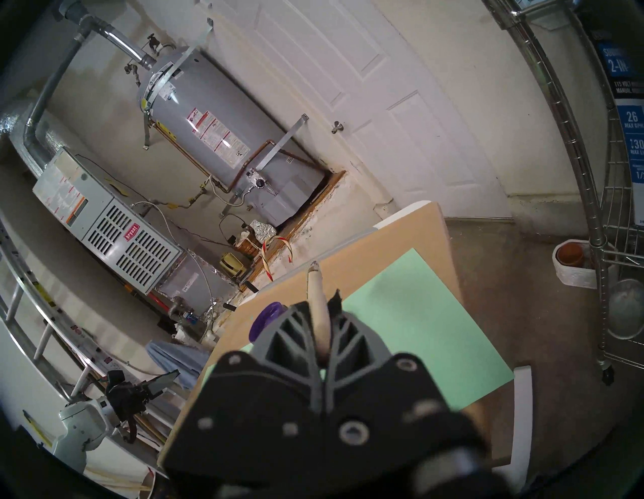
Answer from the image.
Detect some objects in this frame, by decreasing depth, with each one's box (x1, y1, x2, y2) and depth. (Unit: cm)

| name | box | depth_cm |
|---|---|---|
| gray water heater | [137, 47, 324, 226] | 151.5 |
| gray metal furnace | [33, 147, 237, 318] | 134.9 |
| blue cloth | [145, 341, 210, 389] | 121.1 |
| white panel door | [213, 0, 510, 217] | 101.0 |
| purple round object | [249, 302, 288, 343] | 37.6 |
| light green paper sheet | [343, 249, 513, 410] | 27.2 |

